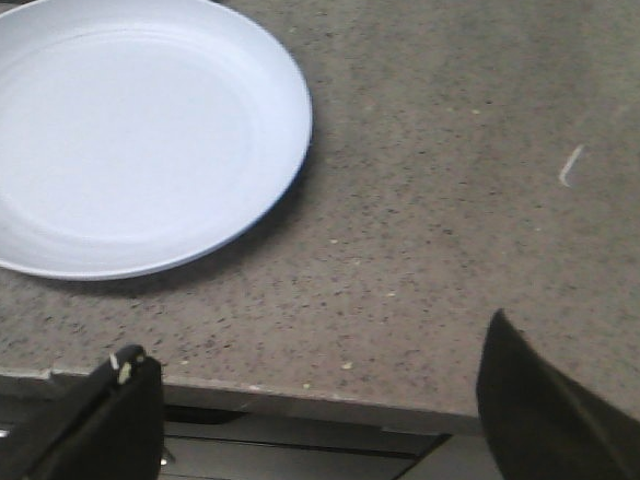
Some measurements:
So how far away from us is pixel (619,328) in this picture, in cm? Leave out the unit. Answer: 29.1
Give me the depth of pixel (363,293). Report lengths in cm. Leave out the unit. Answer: 28.9
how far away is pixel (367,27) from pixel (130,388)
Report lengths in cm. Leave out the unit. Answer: 37.2
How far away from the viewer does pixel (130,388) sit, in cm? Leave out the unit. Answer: 9.8
